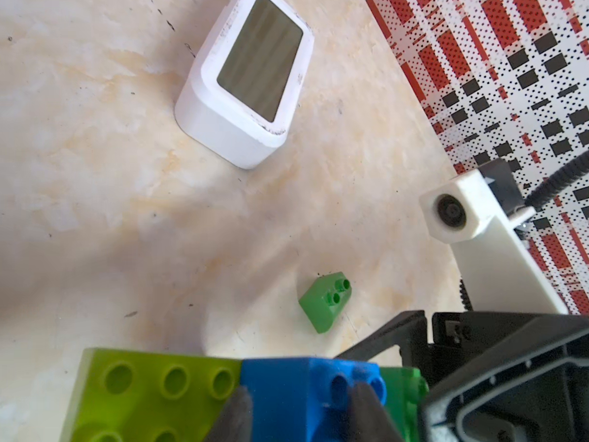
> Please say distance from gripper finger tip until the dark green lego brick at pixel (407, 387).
52 mm
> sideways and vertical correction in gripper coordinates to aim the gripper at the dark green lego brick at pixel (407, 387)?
right 42 mm and down 22 mm
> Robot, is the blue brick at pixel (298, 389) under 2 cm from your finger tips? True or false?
true
